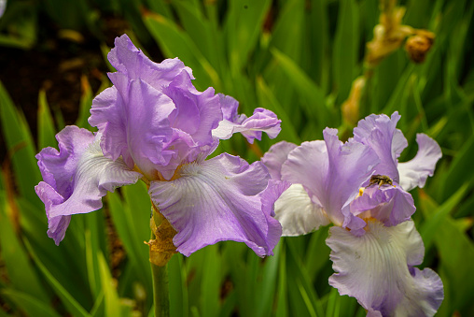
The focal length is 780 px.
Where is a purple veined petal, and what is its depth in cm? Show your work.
Pixel: (219, 205)
Opposite edges: (150, 194), (277, 221)
Size in pixels = √((277 − 150)² + (221 − 194)²) = 130 px
True size ≈ 6.6 cm
Distance = focal length × true size ÷ size in pixels = 780 × 6.6 ÷ 130 = 39.6 cm
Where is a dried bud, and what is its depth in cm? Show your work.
Pixel: (419, 45)
Opposite edges: (411, 59), (427, 31)
Size in pixels = √((427 − 411)² + (59 − 31)²) = 32 px
True size ≈ 2.8 cm
Distance = focal length × true size ÷ size in pixels = 780 × 2.8 ÷ 32 = 68.2 cm
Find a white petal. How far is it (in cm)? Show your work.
Pixel: (420, 164)
Opposite edges: (405, 190), (433, 139)
Size in pixels = √((433 − 405)² + (190 − 139)²) = 58 px
True size ≈ 3.7 cm
Distance = focal length × true size ÷ size in pixels = 780 × 3.7 ÷ 58 = 49.8 cm
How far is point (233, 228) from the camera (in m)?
0.39
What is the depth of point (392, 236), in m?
0.47
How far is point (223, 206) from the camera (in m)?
0.40
